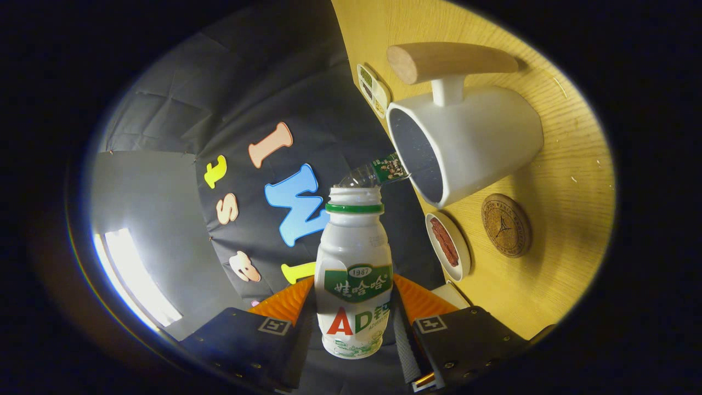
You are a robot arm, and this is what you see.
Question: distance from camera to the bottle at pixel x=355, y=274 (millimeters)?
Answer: About 96 mm.

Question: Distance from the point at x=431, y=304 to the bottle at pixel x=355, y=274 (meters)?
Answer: About 0.052 m.

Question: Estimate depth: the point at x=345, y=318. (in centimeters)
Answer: About 9.5 cm.

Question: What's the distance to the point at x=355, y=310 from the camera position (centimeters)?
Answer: About 9.6 cm.

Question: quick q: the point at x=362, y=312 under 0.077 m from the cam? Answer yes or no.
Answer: No.

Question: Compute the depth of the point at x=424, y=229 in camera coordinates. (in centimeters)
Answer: About 67.4 cm.

